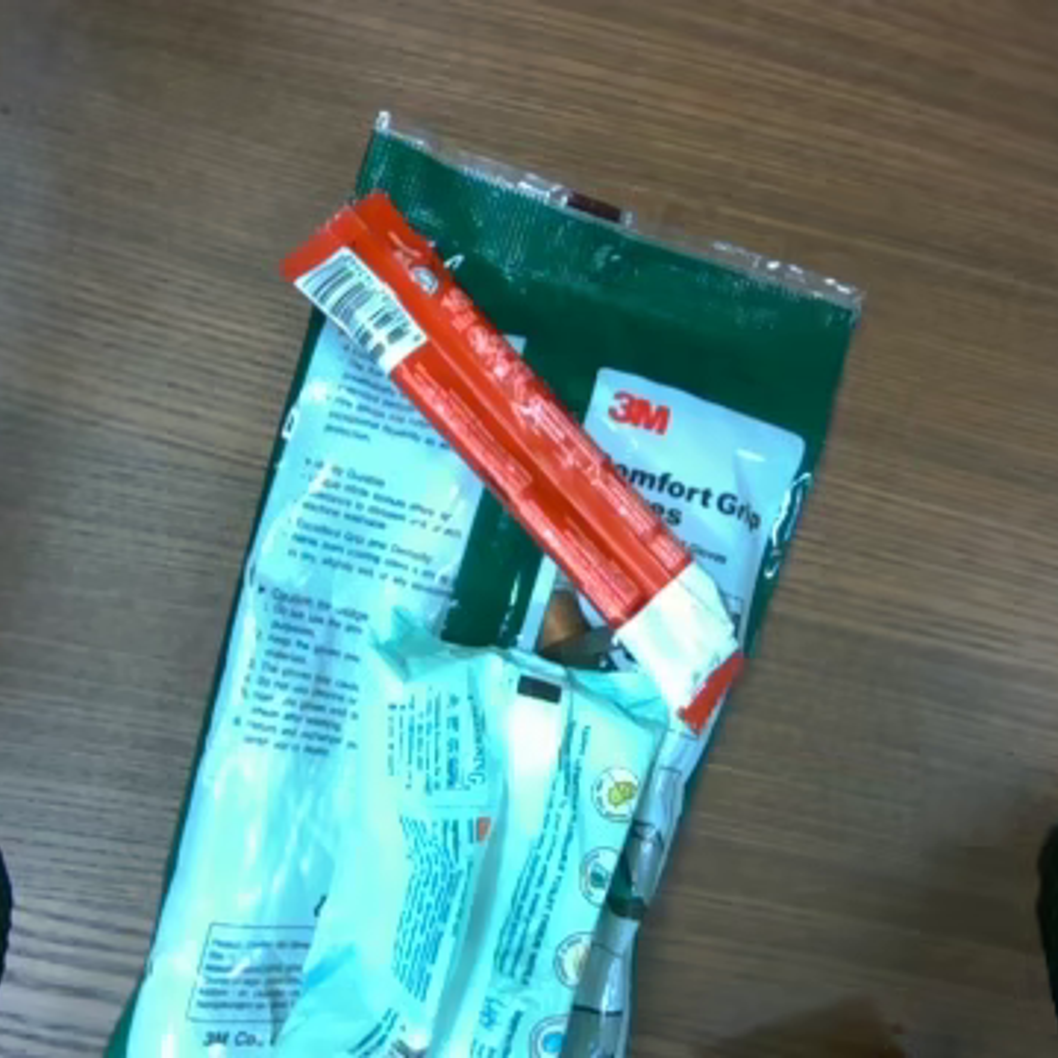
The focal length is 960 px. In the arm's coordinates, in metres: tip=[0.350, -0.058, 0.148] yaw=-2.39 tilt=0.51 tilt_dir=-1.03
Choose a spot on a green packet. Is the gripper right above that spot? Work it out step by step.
Green packet: at (683, 339)
Going straight down, the gripper lands at: (480, 700)
Error right in the picture ≈ 0.055 m
Error up in the picture ≈ 0.092 m
Picture right, in the arm's axes = (cos(yaw), sin(yaw)) = (cos(-2.39), sin(-2.39)) = (-0.731, -0.683)
Picture up, in the arm's axes = (-sin(yaw), cos(yaw)) = (0.683, -0.731)
Move = error right × picture right + error up × picture up = 0.055 × (-0.731, -0.683) + 0.092 × (0.683, -0.731) = (0.023, -0.105) m
Target = tip + move = (0.350, -0.058) + (0.023, -0.105) = (0.373, -0.163) m
Length of the move = √(0.023² + (-0.105)²) = 0.107 m
Lined up (within 0.02 m)? 0.107 ≥ 0.02, so no
